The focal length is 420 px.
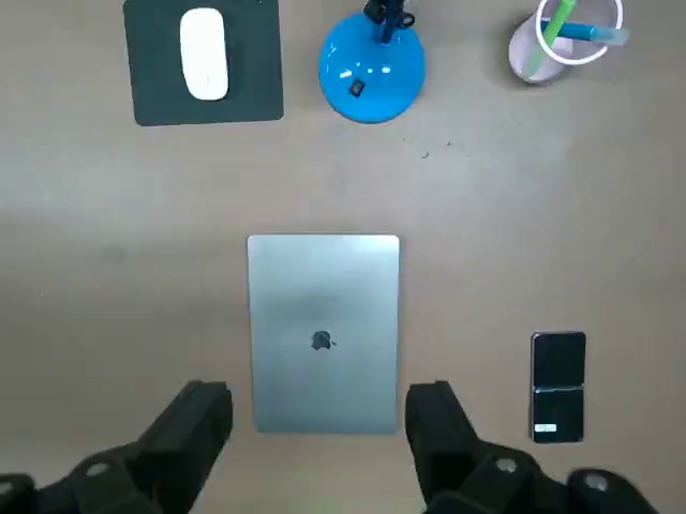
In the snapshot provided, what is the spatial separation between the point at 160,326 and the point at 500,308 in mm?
500

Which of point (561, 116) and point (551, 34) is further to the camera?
point (561, 116)

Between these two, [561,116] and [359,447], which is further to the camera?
[359,447]

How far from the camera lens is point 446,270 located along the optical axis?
585mm

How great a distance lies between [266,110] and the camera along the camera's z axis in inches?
22.04

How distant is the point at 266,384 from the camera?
24.49 inches

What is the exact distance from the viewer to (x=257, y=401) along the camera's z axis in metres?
0.63

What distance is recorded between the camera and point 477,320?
0.59 m

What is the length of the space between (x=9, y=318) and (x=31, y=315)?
0.120 feet

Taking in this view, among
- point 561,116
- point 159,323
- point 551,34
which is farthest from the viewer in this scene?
point 159,323

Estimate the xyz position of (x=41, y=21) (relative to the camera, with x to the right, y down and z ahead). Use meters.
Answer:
(-0.411, -0.323, 0.556)

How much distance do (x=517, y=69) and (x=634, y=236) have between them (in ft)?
0.92

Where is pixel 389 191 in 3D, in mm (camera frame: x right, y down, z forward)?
(59, -97, 570)

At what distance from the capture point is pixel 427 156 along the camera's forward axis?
0.56 m

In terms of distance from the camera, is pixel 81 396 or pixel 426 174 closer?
pixel 426 174

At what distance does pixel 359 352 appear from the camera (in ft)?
1.99

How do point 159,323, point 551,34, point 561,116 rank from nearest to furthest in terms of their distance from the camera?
1. point 551,34
2. point 561,116
3. point 159,323

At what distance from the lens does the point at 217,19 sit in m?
0.53

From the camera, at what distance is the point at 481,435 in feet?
2.06

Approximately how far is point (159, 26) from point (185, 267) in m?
0.33

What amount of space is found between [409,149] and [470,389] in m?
0.36

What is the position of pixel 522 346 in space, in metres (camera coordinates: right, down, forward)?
(0.256, 0.123, 0.599)

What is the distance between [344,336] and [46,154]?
498 mm
